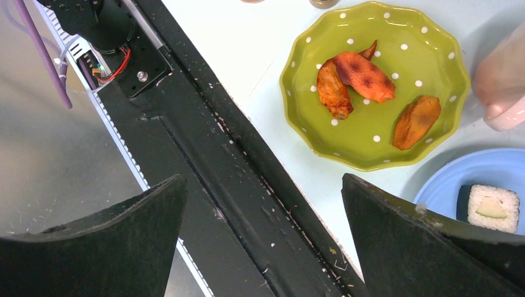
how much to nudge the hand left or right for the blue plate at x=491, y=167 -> Estimate: 22.8 cm right.
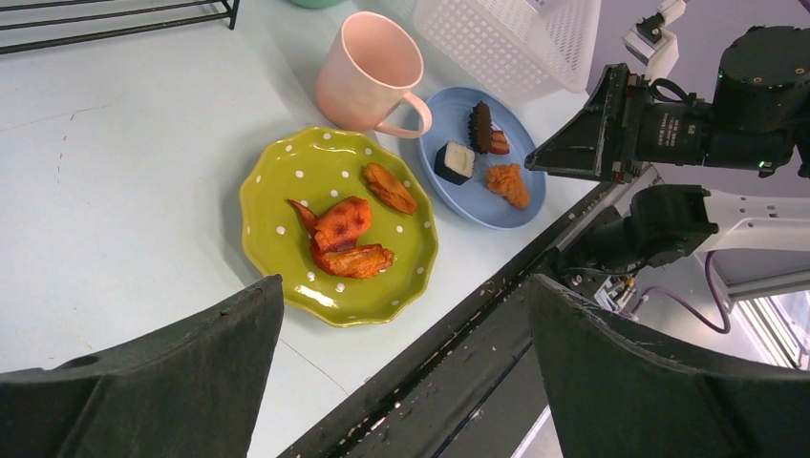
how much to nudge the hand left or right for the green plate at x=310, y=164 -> Estimate: 9.1 cm left.
